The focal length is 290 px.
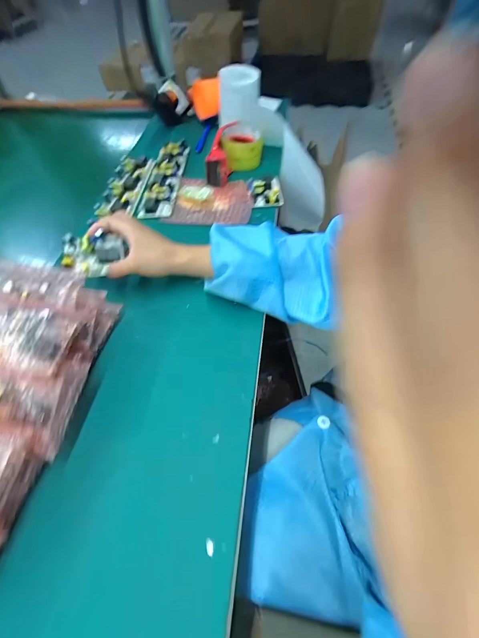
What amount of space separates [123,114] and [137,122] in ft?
0.153

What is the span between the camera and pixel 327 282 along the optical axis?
38.0cm

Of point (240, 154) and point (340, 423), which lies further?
point (240, 154)

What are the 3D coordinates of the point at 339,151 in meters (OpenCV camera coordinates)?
(0.516, -0.868, 1.494)

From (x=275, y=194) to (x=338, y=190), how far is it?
4.018 ft

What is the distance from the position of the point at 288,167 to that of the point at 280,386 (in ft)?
2.149

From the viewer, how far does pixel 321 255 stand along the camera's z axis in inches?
14.97

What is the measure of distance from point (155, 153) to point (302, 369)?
3.076ft

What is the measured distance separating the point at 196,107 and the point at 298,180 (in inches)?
18.02

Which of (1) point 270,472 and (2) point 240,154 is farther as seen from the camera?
(2) point 240,154

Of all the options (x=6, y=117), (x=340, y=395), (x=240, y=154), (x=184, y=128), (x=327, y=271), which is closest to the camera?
(x=327, y=271)

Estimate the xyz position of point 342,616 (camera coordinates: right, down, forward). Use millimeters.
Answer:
(121, 349, 338)

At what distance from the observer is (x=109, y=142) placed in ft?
3.082

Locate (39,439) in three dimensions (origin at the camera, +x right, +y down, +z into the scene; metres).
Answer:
(-0.200, 0.121, 0.289)

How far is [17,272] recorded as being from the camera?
337mm

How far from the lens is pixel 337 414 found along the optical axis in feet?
1.537

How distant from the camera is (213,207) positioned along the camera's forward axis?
52.1 centimetres

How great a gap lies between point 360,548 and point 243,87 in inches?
33.58

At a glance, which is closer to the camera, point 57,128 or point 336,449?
point 336,449

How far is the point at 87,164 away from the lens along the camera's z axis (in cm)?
101.3

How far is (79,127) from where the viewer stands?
91.6cm

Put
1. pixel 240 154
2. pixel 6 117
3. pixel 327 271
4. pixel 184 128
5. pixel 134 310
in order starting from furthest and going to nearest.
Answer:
pixel 6 117 → pixel 184 128 → pixel 240 154 → pixel 134 310 → pixel 327 271

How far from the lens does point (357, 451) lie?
422 millimetres
